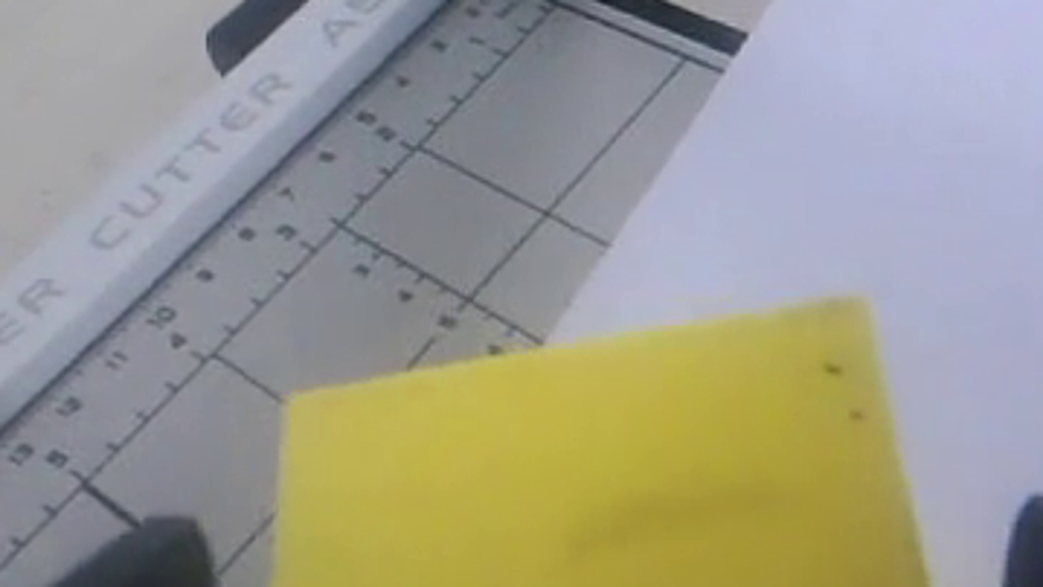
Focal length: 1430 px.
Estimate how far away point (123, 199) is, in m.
0.256
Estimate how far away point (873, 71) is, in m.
0.254
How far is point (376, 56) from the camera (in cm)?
27.2
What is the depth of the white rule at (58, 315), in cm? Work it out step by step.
Real size ≈ 1.8 cm
Opposite edges: (16, 272), (87, 345)
Apparent size = √((87 − 16)² + (345 − 272)²) = 102 px
Depth = focal length × real size / apparent size = 1430 × 1.8 / 102 = 25.2 cm
